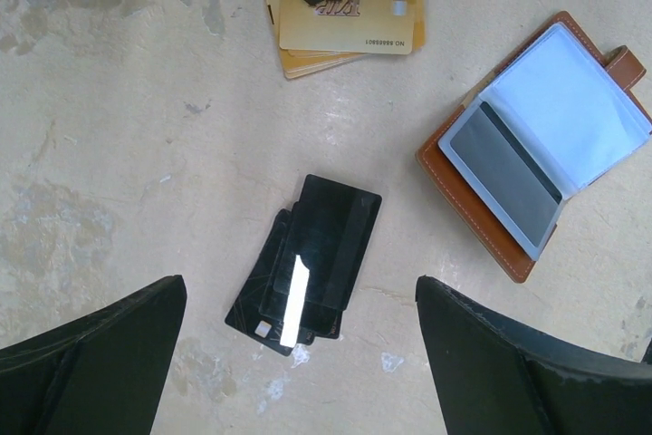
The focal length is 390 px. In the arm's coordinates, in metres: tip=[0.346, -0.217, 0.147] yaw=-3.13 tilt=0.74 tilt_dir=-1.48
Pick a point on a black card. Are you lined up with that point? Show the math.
Black card: at (255, 325)
Spot straight below the gripper: (318, 237)
Offset right in the picture ≈ -0.046 m
Offset up in the picture ≈ -0.065 m
Picture right, in the arm's axes = (cos(yaw), sin(yaw)) = (cos(-3.13), sin(-3.13)) = (-1.000, -0.012)
Picture up, in the arm's axes = (-sin(yaw), cos(yaw)) = (0.012, -1.000)
Move = offset right * picture right + offset up * picture up = -0.046 * (-1.000, -0.012) + (-0.065) * (0.012, -1.000) = (0.045, 0.066) m
Goal = tip + move = (0.346, -0.217) + (0.045, 0.066) = (0.391, -0.151) m
Distance to move = sqrt(0.045^2 + 0.066^2) = 0.080 m
Lined up (within 0.02 m)? 0.080 >= 0.02, so no
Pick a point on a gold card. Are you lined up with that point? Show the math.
Gold card: at (362, 26)
Spot straight below the gripper: (318, 237)
Offset right in the picture ≈ 0.027 m
Offset up in the picture ≈ 0.137 m
Picture right, in the arm's axes = (cos(yaw), sin(yaw)) = (cos(-3.13), sin(-3.13)) = (-1.000, -0.012)
Picture up, in the arm's axes = (-sin(yaw), cos(yaw)) = (0.012, -1.000)
Move = offset right * picture right + offset up * picture up = 0.027 * (-1.000, -0.012) + 0.137 * (0.012, -1.000) = (-0.025, -0.137) m
Goal = tip + move = (0.346, -0.217) + (-0.025, -0.137) = (0.321, -0.354) m
Distance to move = sqrt((-0.025)^2 + (-0.137)^2) = 0.139 m
Lined up (within 0.02 m)? 0.139 >= 0.02, so no
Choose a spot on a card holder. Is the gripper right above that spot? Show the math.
Card holder: at (621, 63)
Spot straight below the gripper: (318, 237)
Offset right in the picture ≈ 0.192 m
Offset up in the picture ≈ 0.115 m
Picture right, in the arm's axes = (cos(yaw), sin(yaw)) = (cos(-3.13), sin(-3.13)) = (-1.000, -0.012)
Picture up, in the arm's axes = (-sin(yaw), cos(yaw)) = (0.012, -1.000)
Move = offset right * picture right + offset up * picture up = 0.192 * (-1.000, -0.012) + 0.115 * (0.012, -1.000) = (-0.191, -0.117) m
Goal = tip + move = (0.346, -0.217) + (-0.191, -0.117) = (0.155, -0.334) m
Distance to move = sqrt((-0.191)^2 + (-0.117)^2) = 0.224 m
Lined up (within 0.02 m)? 0.224 >= 0.02, so no
